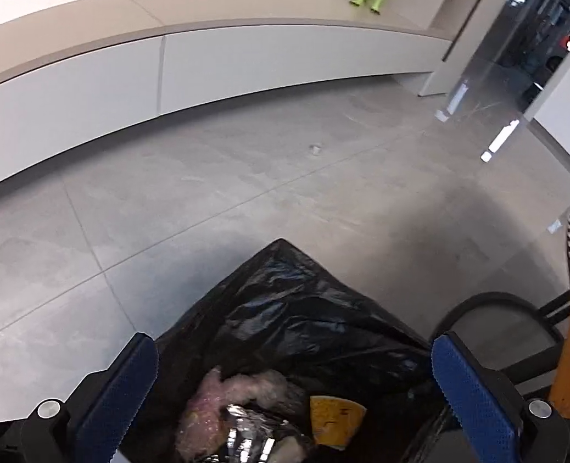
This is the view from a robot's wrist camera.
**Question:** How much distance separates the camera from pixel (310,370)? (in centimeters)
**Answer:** 51.1cm

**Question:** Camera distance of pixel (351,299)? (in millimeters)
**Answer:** 418mm

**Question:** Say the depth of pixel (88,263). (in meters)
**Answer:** 0.572m

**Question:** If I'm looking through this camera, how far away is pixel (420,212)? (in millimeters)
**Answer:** 912mm

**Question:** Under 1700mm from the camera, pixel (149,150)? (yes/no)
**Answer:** Yes

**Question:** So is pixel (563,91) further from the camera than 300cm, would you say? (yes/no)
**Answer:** No

